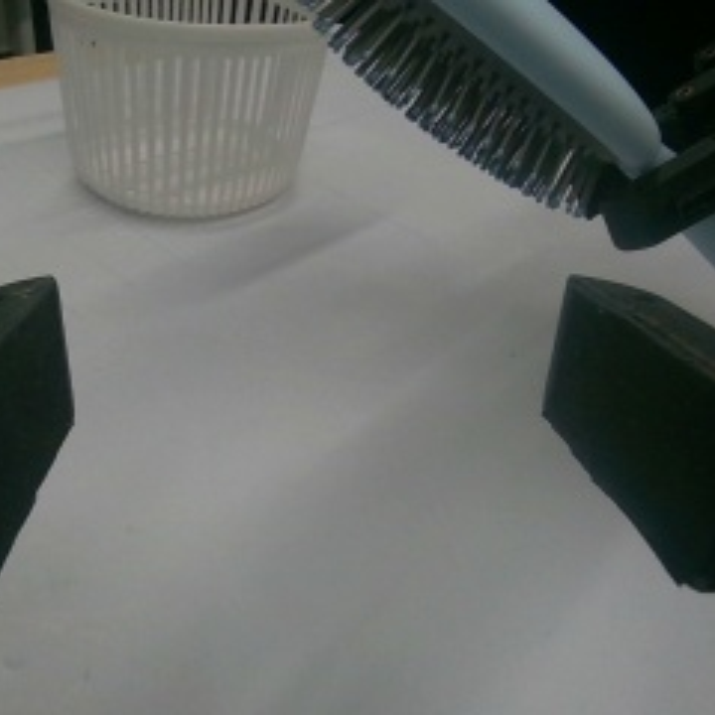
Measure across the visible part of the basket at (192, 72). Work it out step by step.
Actual size ≈ 12.1 cm
Opposite edges: (64, 108), (311, 108)
Size in the image = 311 - 64 = 247 px
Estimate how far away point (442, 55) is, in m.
0.184
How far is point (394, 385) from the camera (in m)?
0.262
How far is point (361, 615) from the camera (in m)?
0.184
